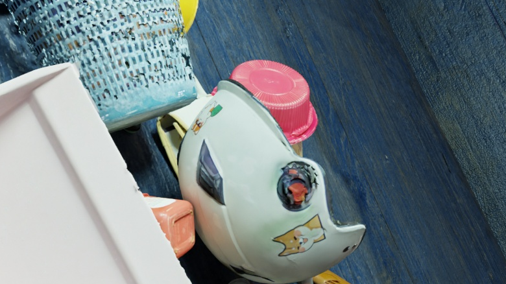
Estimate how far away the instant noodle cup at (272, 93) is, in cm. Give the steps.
Edge pixels: (244, 62), (310, 135)
True span ≈ 16.9 cm
Span in the image = √((310 - 244)² + (135 - 62)²) = 98 px
Focal length ≈ 600 px
Distance from the camera = focal length · true span / span in the image = 600 · 16.9 / 98 = 103.5 cm
